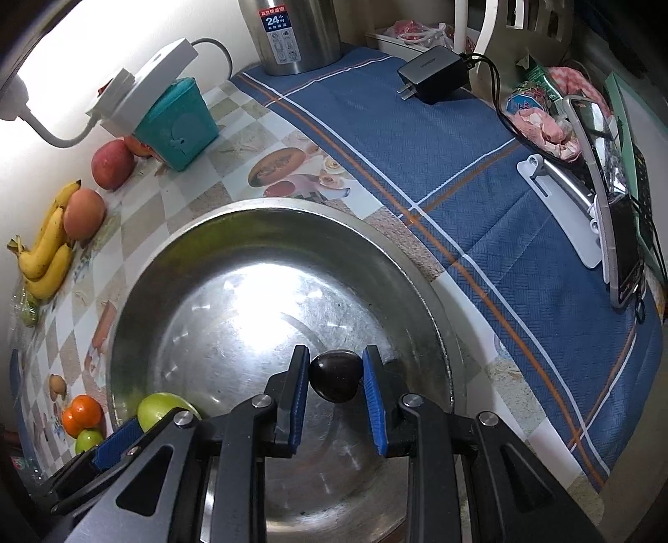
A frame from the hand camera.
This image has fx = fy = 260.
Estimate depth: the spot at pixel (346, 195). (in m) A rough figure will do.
0.18 m.
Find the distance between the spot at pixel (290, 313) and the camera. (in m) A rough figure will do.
0.16 m.
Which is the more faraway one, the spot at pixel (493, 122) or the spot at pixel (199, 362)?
The spot at pixel (493, 122).
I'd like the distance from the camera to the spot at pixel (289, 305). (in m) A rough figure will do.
0.16 m.
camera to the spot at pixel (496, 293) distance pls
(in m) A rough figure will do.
0.14 m.
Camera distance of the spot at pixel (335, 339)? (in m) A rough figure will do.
0.15 m.
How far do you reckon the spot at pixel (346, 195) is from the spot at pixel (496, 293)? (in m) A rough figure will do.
0.12 m.
